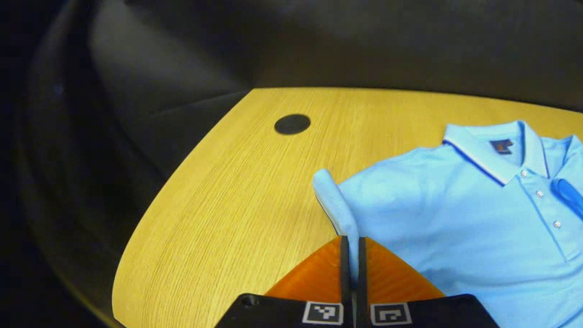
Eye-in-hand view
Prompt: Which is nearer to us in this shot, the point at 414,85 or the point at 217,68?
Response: point at 414,85

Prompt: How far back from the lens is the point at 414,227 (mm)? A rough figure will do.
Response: 175

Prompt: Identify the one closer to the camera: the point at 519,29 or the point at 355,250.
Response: point at 355,250

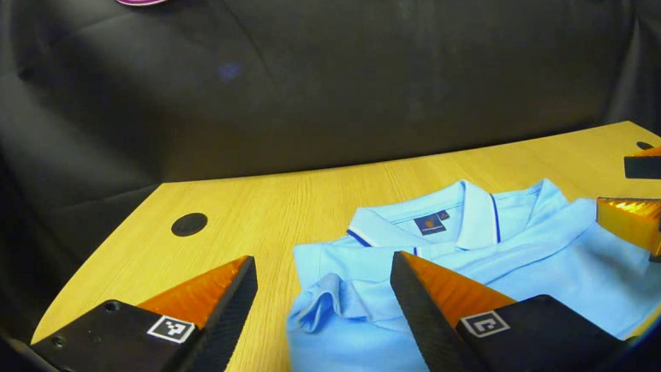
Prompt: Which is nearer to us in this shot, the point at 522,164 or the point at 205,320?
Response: point at 205,320

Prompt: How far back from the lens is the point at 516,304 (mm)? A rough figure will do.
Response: 76

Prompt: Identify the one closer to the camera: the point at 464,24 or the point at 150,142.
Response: point at 464,24

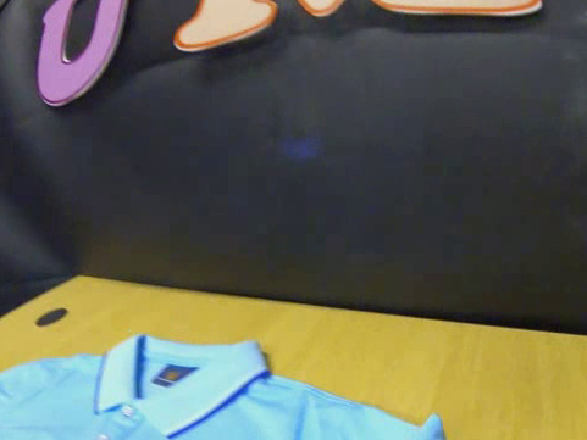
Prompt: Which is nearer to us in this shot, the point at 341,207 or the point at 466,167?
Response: point at 466,167

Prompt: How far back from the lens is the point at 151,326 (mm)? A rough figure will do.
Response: 457

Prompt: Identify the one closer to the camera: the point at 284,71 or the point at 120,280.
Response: point at 284,71

